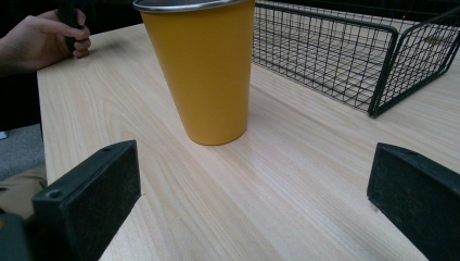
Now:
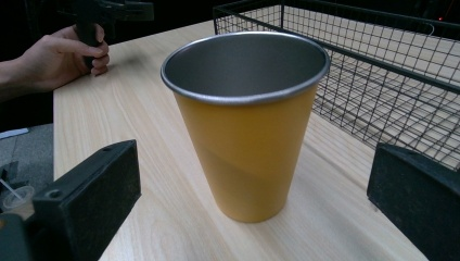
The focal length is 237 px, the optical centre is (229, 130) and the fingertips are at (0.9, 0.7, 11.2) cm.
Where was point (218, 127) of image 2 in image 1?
[178, 37]
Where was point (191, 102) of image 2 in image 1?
[155, 16]
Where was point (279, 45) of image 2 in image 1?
out of view
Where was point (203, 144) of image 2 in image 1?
[169, 60]
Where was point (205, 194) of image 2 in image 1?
[178, 130]
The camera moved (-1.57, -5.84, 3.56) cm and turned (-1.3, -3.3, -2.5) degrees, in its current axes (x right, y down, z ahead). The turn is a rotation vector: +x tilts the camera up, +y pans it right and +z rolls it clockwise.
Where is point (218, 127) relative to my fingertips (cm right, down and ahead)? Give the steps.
In image 1: (178, 37)
Lens distortion: small
With the camera's turn undone = (178, 37) rotated by (1.3, 3.3, 2.5) degrees = (196, 30)
Shift in y = 30 − 127 = -97 px
Pixels from centre = 30 − 130 = -100 px
Depth = (focal length × move down − pixels from centre × move ahead) / shift = (237 × (-5.84) − (-100) × 3.56) / (-97) = (-1384.08 − (-356)) / (-97) = -1028.08 / (-97) = 10.6 cm
Right of the camera = (x − centre x) × depth / focal length = (218 − 229) × 10.6 / 237 = -0.5 cm
Down from the camera = (y − centre y) × depth / focal length = (127 − 130) × 10.6 / 237 = -0.1 cm
Offset = (right, down, depth) − fingertips = (-0.5, -0.1, 10.6) − (0.9, 0.7, 11.2) = (-1.4, -0.8, -0.6) cm
Between the fingers? yes
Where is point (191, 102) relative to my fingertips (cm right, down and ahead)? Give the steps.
In image 1: (155, 16)
Lens distortion: small
With the camera's turn undone = (155, 16) rotated by (1.3, 3.3, 2.5) degrees = (174, 8)
Shift in y = 8 − 102 = -94 px
Pixels from centre = 8 − 130 = -122 px
Depth = (focal length × move down − pixels from centre × move ahead) / shift = (237 × (-5.84) − (-122) × 3.56) / (-94) = (-1384.08 − (-434.32)) / (-94) = -949.76 / (-94) = 10.1 cm
Right of the camera = (x − centre x) × depth / focal length = (191 − 229) × 10.1 / 237 = -1.6 cm
Down from the camera = (y − centre y) × depth / focal length = (102 − 130) × 10.1 / 237 = -1.2 cm
Offset = (right, down, depth) − fingertips = (-1.6, -1.2, 10.1) − (0.9, 0.7, 11.2) = (-2.5, -1.9, -1.1) cm
Between the fingers? no
